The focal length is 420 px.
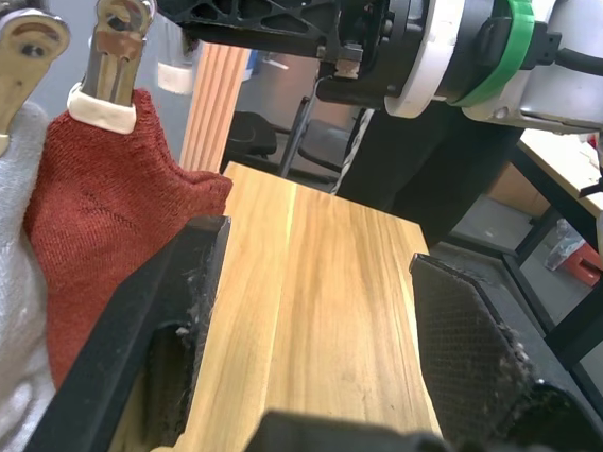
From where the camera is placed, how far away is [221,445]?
28.7 cm

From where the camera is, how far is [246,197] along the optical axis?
0.541 m

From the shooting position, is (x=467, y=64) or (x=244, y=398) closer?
(x=467, y=64)

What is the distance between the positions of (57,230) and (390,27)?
121 millimetres

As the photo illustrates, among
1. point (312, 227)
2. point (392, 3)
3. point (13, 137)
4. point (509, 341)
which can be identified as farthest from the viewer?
point (312, 227)

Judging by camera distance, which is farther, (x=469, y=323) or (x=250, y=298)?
(x=250, y=298)

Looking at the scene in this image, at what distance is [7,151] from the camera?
0.094 metres

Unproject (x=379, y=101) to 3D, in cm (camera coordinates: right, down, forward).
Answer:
(3.1, -5.0, 16.7)

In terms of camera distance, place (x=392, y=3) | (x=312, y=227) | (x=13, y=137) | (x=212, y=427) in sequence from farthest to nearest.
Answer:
(x=312, y=227) > (x=212, y=427) > (x=392, y=3) > (x=13, y=137)

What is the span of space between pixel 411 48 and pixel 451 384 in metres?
0.115

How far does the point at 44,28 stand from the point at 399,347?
0.357 meters

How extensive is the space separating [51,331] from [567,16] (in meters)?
0.206

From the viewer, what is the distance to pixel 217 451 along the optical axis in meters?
0.283

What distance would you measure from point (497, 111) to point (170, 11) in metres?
0.129

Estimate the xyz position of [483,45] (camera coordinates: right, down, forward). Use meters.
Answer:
(0.064, -0.064, 0.148)

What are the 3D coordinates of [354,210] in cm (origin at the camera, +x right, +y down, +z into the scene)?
(6.7, -2.0, 54.5)

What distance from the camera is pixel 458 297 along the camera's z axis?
8.0cm

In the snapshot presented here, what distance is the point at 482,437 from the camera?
0.221 feet

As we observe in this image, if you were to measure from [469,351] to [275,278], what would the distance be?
0.358 m

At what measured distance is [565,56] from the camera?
153mm

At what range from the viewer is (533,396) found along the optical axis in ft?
0.200

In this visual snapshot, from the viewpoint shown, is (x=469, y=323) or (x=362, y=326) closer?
(x=469, y=323)

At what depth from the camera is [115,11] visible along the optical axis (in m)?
0.093
